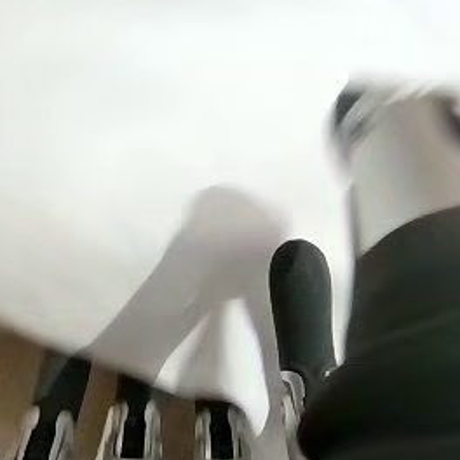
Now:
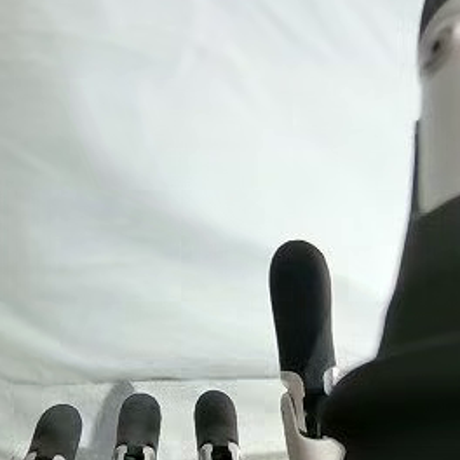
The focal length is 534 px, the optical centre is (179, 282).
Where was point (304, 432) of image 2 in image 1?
on the gripper
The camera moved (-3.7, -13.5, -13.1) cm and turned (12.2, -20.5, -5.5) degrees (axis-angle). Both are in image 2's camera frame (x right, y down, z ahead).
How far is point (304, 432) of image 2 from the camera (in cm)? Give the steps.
Same point in image 1: it moves with the camera, so can't triangulate
Estimated depth ≈ 12.0 cm
